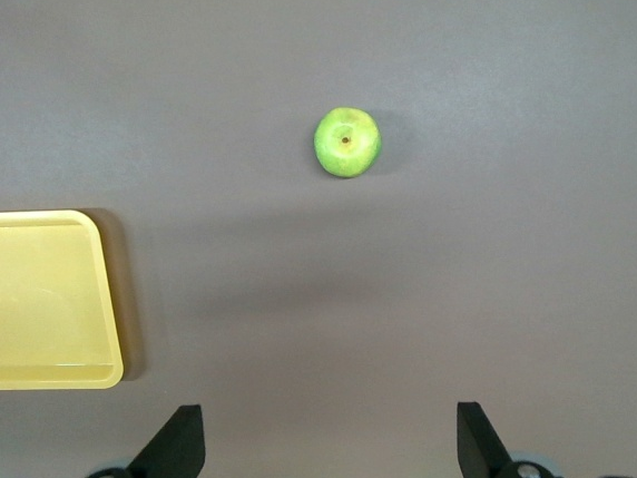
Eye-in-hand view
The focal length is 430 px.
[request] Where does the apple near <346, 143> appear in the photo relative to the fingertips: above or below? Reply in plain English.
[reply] The apple near <346, 143> appears above the fingertips in the photo.
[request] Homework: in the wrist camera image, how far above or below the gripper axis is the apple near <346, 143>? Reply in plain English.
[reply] 14.8 centimetres up in the wrist view.
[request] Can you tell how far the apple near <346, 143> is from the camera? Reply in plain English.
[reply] Roughly 49.2 centimetres from the viewpoint.
